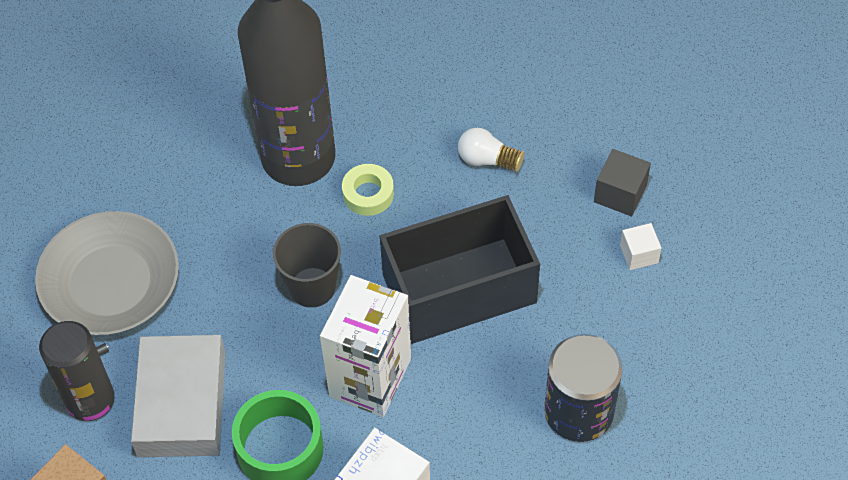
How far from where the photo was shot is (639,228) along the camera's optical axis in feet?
5.896

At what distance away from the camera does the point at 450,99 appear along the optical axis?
6.350 ft

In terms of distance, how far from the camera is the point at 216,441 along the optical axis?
65.99 inches

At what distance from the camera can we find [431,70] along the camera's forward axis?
1.958 m

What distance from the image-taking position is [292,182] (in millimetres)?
1869

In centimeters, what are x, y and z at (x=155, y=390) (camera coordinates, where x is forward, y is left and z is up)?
(169.6, 28.1, -15.8)

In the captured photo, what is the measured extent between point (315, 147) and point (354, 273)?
0.488 ft

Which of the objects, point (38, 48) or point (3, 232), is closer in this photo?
point (3, 232)

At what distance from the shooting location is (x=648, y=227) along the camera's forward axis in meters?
1.798

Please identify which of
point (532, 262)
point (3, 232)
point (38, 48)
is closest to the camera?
point (532, 262)

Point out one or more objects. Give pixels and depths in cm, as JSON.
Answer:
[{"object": "block", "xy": [622, 182], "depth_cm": 181.3}, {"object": "bulb", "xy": [487, 150], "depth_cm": 185.3}]

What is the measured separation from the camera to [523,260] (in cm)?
176.5

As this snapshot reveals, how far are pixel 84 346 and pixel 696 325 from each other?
0.655 metres

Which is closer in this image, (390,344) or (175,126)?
(390,344)

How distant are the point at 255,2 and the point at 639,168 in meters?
0.474

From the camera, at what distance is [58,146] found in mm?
1910

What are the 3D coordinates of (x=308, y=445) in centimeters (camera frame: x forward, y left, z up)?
(165.3, 11.8, -21.0)

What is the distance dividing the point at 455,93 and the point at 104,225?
0.443 meters
